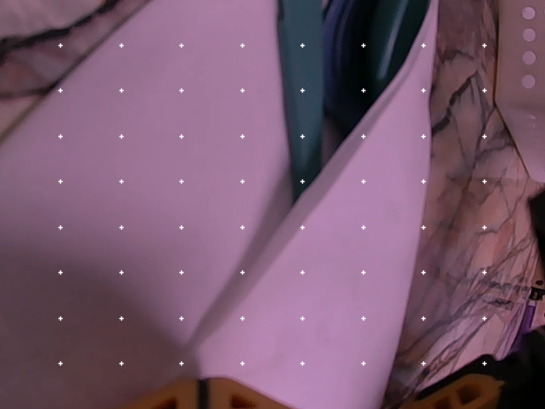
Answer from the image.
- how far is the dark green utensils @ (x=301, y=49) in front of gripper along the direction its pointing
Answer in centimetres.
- Around 3.7 centimetres.
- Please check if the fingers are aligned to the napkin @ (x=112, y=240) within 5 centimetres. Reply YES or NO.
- YES.
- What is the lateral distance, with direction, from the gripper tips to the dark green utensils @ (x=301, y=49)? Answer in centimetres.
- Right: 2.8 centimetres.
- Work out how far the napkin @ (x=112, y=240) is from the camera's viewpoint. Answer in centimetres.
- Around 7.7 centimetres.
